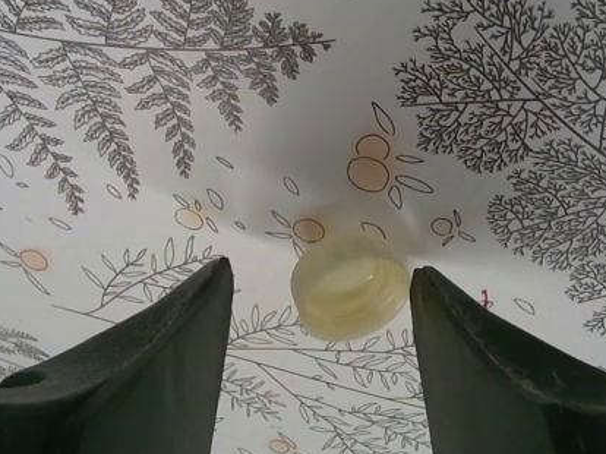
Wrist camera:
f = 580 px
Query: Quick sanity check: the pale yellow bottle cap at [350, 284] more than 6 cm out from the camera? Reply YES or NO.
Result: YES.
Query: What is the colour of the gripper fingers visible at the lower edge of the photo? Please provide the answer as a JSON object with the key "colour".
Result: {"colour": "black"}
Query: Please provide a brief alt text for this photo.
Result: Gripper over a pale cap on a botanical-patterned surface
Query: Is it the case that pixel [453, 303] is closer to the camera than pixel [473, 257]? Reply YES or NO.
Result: YES.
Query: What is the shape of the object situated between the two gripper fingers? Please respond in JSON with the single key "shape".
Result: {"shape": "round"}
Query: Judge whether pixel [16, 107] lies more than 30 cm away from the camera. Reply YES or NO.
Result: NO.
